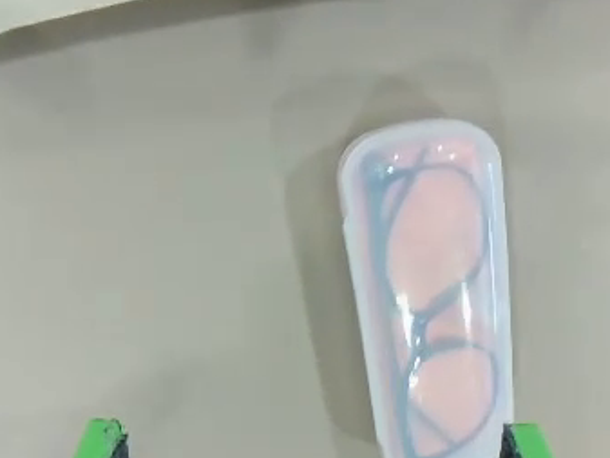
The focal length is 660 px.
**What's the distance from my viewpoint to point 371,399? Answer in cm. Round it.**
Point 371,399 appears at a camera distance of 29 cm.

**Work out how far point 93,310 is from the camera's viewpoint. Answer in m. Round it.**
In this image, the depth of point 93,310 is roughly 0.26 m.

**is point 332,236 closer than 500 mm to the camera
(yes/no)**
yes

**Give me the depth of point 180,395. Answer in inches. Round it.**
Seen from the camera, point 180,395 lies at a depth of 11 in.

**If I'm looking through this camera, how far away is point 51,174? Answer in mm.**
Along the camera's viewing axis, point 51,174 is 240 mm out.

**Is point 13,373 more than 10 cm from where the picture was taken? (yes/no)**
yes

